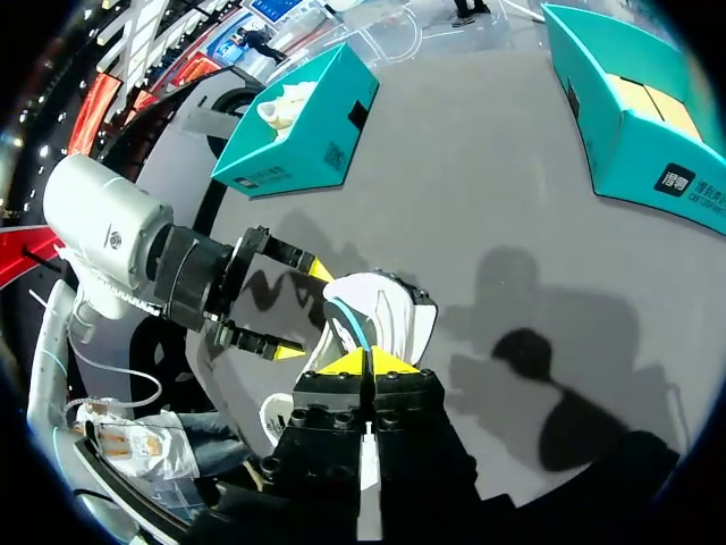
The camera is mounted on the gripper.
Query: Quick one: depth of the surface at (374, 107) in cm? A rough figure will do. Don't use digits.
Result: forty-three centimetres
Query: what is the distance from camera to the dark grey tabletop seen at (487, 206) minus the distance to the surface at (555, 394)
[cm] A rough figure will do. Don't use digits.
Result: ten centimetres
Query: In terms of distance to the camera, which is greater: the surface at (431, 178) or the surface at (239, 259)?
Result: the surface at (431, 178)
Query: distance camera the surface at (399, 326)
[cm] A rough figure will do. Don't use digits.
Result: twenty-two centimetres
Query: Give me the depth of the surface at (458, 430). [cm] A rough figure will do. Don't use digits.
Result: twenty-one centimetres
